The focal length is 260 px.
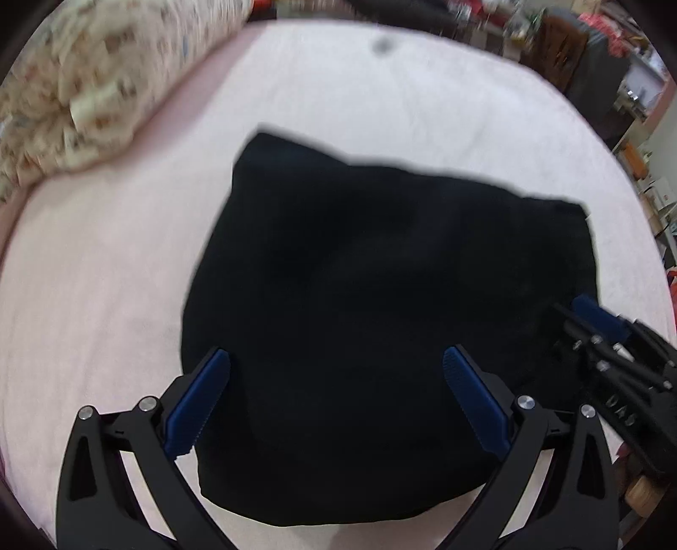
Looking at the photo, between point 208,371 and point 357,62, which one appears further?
point 357,62

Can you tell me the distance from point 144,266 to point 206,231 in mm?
61

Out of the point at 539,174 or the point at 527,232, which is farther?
the point at 539,174

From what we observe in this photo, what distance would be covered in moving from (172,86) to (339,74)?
260mm

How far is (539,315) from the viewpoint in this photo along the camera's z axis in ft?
0.423

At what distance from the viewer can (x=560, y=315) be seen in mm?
120

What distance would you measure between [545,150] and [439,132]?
8.93 inches

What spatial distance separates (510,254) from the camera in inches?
5.31

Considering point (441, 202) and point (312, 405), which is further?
point (441, 202)

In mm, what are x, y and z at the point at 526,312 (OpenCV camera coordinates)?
(115, 21, 130)

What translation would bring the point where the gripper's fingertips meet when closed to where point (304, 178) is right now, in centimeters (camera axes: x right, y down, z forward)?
(-1.9, -9.0, 0.8)

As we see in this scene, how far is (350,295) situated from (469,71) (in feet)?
2.035

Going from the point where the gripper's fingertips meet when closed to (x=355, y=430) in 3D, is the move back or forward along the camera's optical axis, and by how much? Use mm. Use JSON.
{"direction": "back", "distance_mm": 24}

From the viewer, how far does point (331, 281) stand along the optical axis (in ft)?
0.412

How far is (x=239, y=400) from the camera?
102 millimetres

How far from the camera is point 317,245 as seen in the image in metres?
0.130

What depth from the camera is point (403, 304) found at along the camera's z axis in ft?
0.411

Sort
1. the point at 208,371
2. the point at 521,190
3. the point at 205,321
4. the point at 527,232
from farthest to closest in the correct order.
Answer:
the point at 521,190 → the point at 527,232 → the point at 205,321 → the point at 208,371

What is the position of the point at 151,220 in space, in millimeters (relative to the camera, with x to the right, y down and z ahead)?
(-164, -50, 181)

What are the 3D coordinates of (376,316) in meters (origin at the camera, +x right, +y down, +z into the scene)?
(0.018, 0.019, 0.123)

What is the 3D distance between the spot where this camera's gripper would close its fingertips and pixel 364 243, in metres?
0.054

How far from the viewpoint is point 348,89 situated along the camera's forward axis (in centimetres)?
28.5

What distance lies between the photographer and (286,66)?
1.030 ft

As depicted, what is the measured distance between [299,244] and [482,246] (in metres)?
0.102

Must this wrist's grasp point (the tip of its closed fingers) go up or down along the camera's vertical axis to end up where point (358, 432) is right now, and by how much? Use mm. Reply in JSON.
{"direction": "down", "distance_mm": 37}

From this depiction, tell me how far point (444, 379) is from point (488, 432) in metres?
0.051

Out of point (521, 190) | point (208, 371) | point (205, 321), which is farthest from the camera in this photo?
point (521, 190)
